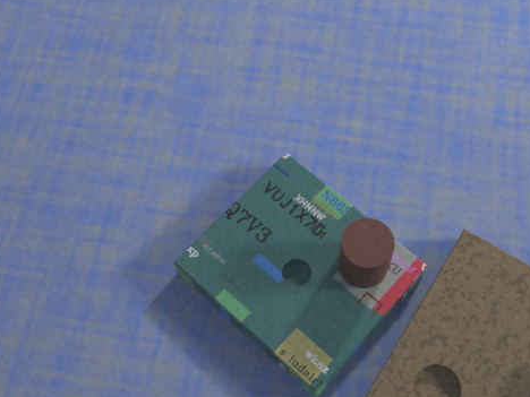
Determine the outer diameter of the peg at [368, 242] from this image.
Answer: 0.6 inches
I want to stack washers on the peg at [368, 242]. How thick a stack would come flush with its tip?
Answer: 0.8 inches
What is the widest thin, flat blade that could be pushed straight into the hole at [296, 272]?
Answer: 0.4 inches
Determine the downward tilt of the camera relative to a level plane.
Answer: 65 degrees
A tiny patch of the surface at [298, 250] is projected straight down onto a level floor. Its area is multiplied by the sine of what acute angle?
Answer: 90 degrees
